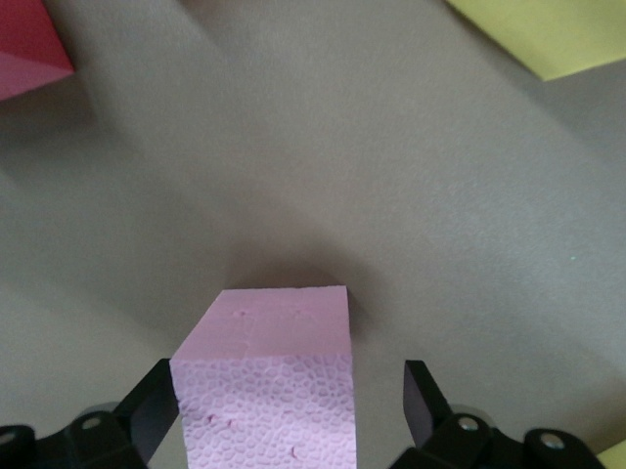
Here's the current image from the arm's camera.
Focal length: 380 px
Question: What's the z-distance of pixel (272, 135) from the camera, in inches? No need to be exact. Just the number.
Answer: 6

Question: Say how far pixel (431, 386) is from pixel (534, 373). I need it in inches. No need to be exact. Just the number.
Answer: 4

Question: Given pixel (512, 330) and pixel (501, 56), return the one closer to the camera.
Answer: pixel (501, 56)

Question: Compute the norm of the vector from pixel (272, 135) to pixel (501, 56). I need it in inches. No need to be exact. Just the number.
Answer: 4

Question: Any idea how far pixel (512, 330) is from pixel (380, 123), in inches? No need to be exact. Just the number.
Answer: 5

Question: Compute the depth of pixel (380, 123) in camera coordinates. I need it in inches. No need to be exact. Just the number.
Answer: 6

